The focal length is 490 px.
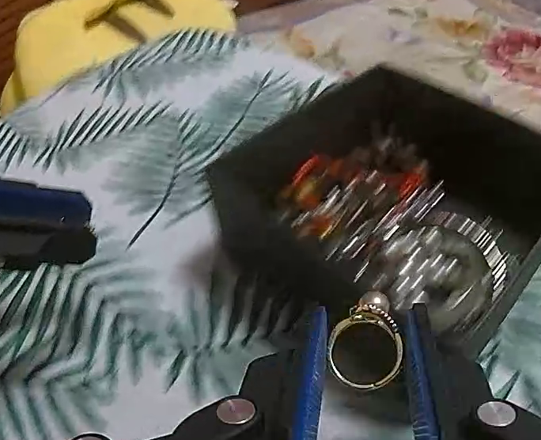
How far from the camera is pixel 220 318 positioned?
0.718 ft

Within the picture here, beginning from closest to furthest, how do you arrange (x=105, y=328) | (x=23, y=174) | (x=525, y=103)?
(x=105, y=328) < (x=23, y=174) < (x=525, y=103)

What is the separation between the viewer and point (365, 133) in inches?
10.64

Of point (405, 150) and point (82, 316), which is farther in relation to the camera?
point (405, 150)

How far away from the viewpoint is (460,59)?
960mm

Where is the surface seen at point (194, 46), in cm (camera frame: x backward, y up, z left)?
(-42.4, 15.6, 7.3)

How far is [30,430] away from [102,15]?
63.5cm

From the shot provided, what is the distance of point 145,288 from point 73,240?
0.07 metres

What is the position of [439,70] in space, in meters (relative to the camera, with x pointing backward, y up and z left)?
(-0.923, 0.309, -0.339)

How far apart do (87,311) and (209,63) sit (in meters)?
0.24

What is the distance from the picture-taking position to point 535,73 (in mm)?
917

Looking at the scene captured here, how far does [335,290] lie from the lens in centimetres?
17.0

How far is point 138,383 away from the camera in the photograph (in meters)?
0.20

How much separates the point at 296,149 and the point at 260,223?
6.7 centimetres

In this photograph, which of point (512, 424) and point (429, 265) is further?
point (429, 265)

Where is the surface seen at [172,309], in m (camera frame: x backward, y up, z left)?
(-0.225, -0.042, 0.047)

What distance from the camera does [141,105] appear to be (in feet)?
1.18

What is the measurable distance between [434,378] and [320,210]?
0.15 metres

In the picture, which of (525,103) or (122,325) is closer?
(122,325)

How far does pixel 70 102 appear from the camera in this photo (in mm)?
377

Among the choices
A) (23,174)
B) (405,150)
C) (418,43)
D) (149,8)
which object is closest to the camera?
(405,150)

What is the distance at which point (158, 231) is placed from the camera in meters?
0.26

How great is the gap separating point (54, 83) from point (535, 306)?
1.929 ft
